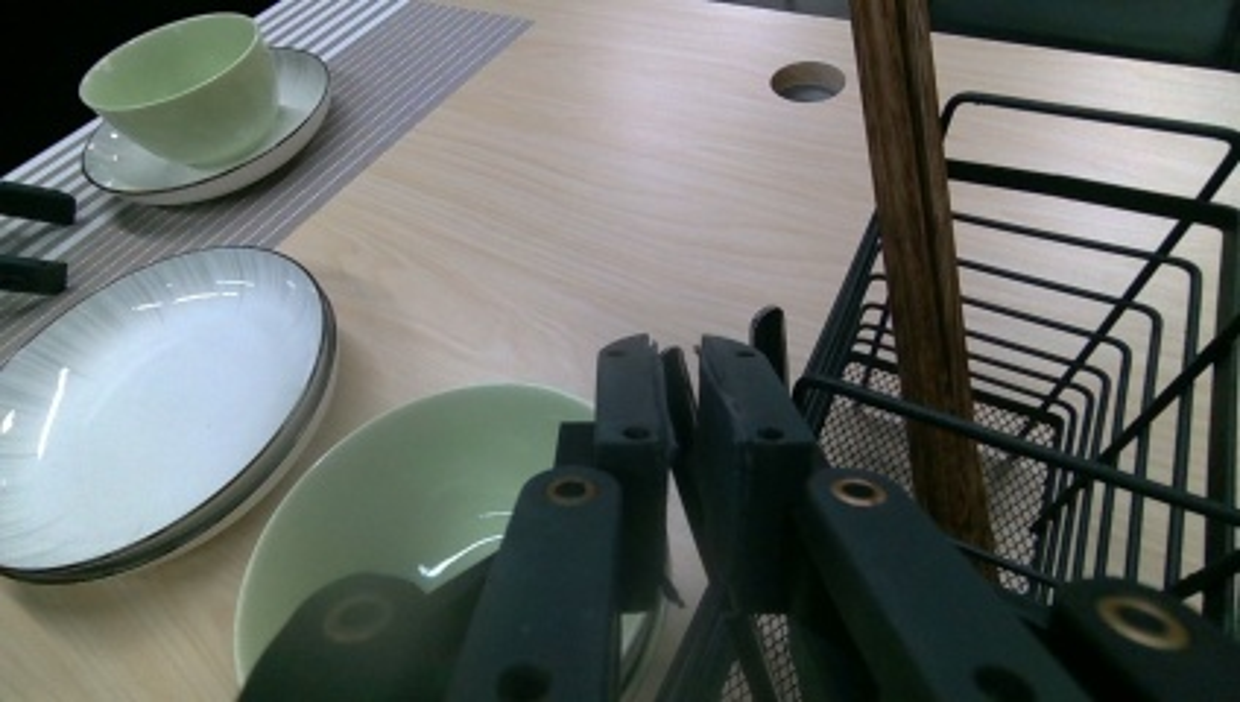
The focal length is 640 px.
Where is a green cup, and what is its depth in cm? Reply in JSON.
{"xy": [209, 48], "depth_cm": 47.2}
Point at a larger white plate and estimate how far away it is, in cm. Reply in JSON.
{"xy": [165, 387], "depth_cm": 33.3}
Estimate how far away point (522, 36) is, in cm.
52.6
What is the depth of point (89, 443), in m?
0.317
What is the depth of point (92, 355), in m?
0.339
